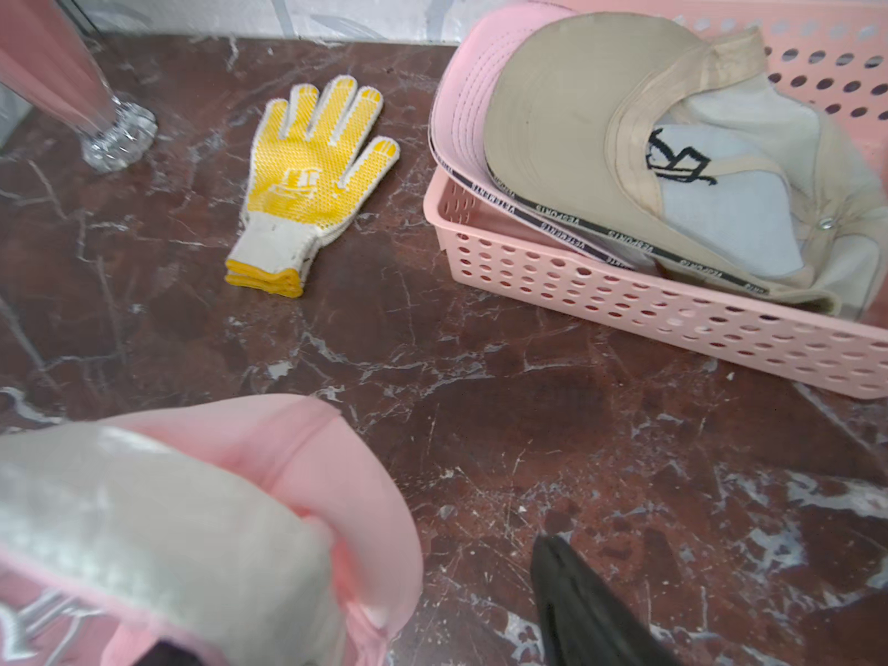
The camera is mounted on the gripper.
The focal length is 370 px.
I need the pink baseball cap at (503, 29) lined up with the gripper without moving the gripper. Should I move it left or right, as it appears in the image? Left
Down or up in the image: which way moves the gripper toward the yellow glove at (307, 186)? Up
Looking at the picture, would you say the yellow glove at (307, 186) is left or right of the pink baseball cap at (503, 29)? Left
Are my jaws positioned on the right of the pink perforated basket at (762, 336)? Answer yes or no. No
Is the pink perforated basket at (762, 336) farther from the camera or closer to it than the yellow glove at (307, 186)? Closer
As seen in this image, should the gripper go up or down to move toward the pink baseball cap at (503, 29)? Up
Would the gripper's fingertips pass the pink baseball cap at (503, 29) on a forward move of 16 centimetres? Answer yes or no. No
